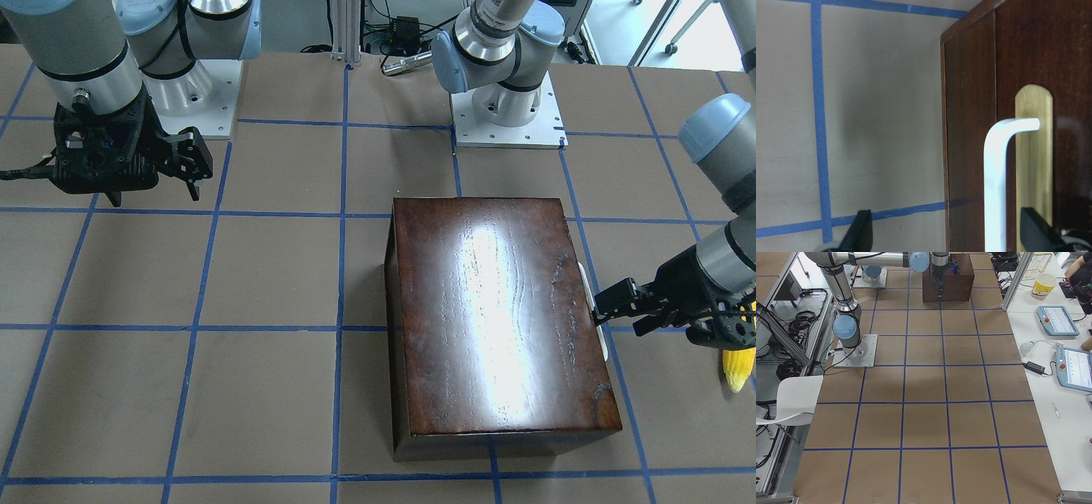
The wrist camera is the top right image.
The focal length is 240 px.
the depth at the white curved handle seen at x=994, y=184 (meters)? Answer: 0.144 m
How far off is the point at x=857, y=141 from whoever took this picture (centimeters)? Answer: 27.5 cm
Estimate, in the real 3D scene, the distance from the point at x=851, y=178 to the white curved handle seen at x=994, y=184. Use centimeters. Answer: 18.2 cm
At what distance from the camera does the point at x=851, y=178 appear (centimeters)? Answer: 27.5 cm
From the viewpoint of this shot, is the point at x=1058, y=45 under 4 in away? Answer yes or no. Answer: no
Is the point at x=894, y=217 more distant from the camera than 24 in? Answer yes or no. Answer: no
